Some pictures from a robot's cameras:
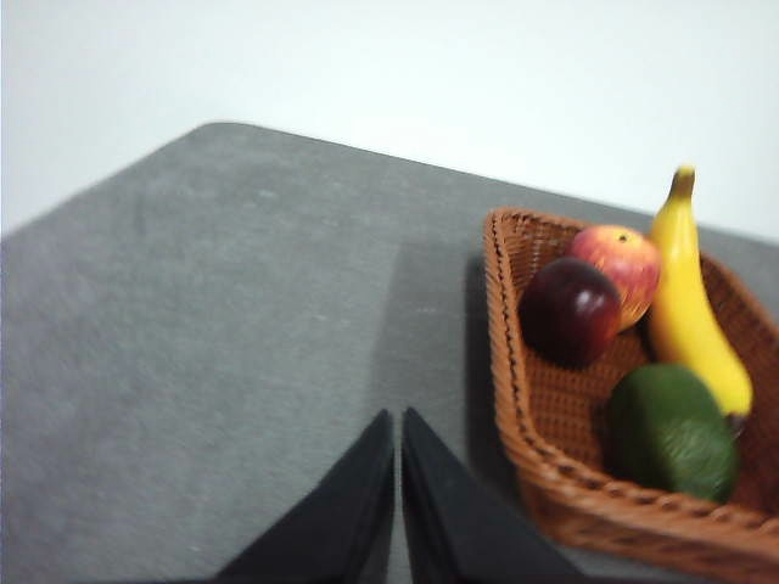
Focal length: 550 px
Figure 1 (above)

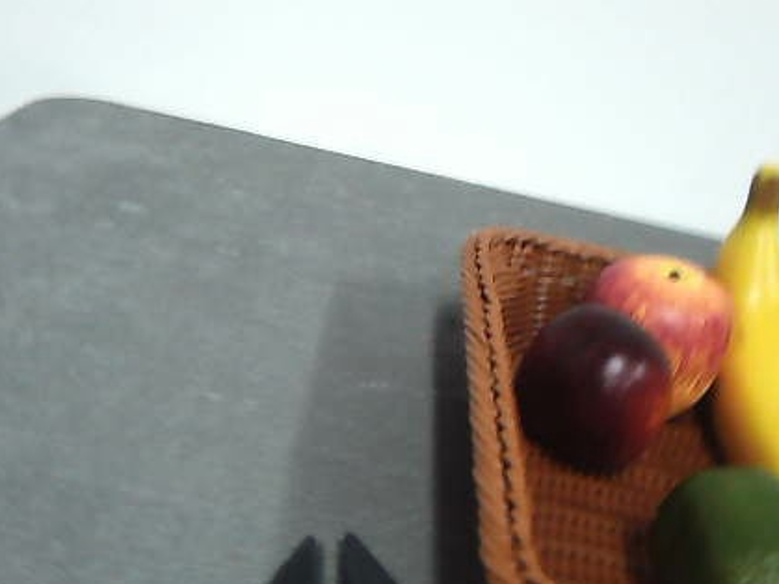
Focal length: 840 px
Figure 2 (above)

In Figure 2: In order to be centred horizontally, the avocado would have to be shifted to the left.
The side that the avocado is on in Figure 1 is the right.
